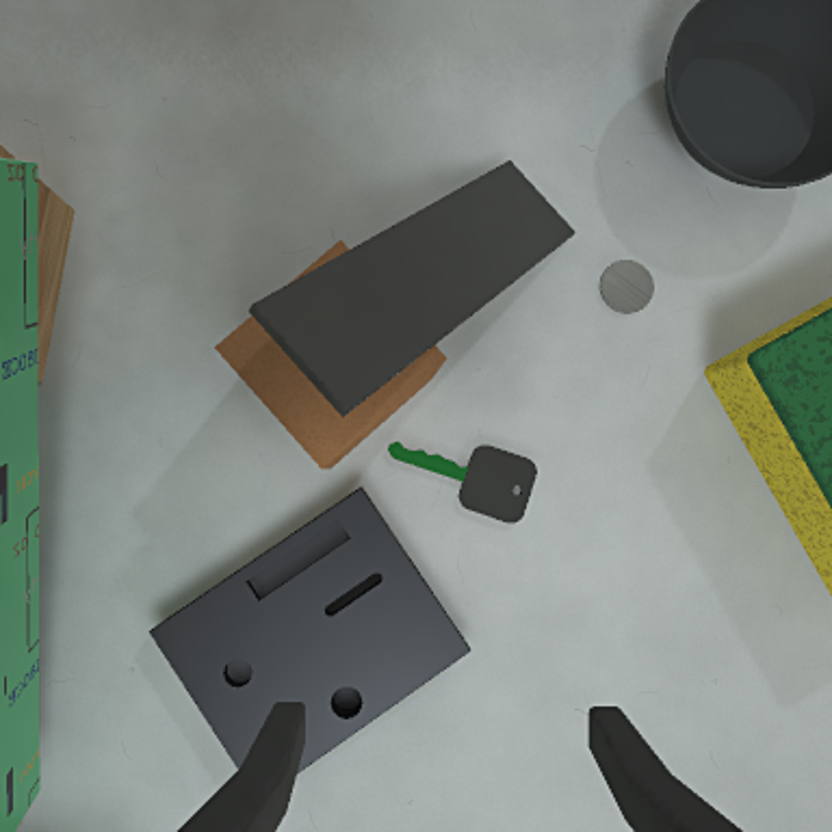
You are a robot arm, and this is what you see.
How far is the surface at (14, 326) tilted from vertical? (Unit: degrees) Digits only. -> 0
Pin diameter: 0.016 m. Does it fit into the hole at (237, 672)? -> No.
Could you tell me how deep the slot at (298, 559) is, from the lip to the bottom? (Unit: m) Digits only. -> 0.005
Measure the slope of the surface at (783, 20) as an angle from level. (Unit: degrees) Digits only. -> 59
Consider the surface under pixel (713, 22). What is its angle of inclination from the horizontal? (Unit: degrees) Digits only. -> 60
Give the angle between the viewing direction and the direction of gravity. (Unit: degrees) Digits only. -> 6
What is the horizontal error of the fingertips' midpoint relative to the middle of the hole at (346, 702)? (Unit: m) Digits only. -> 0.040
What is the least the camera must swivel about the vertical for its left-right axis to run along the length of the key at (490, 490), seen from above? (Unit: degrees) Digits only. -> 18
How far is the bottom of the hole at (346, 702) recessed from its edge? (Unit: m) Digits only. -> 0.011
